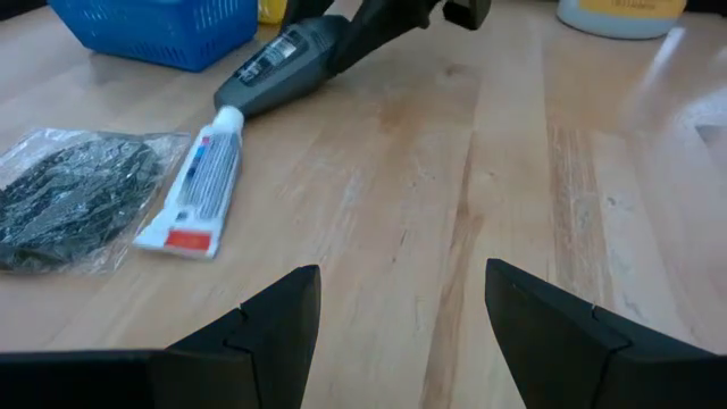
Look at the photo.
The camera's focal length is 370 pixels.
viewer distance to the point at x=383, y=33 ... 25.8 centimeters
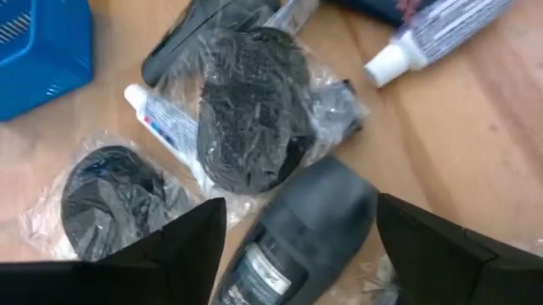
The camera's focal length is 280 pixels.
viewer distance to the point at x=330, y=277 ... 12.8 centimeters
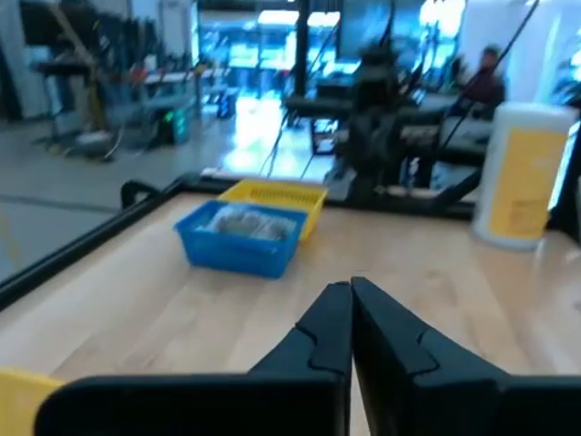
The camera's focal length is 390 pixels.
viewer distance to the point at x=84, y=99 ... 441.6 centimeters
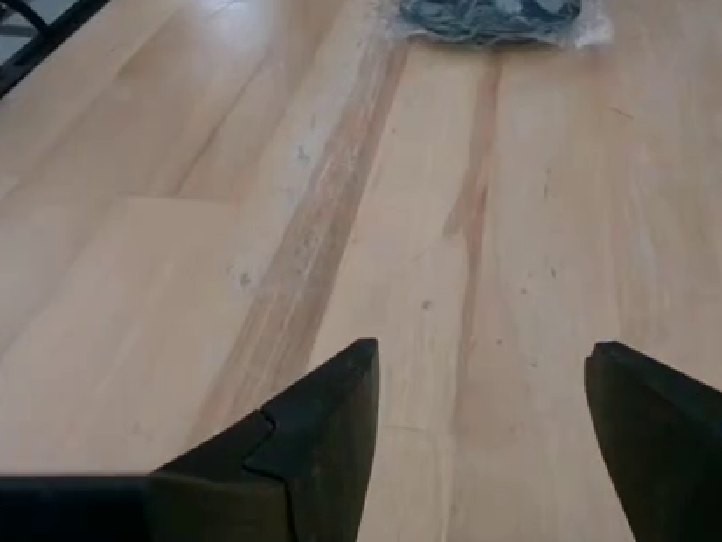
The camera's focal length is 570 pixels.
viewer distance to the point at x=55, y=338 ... 18.5 centimeters
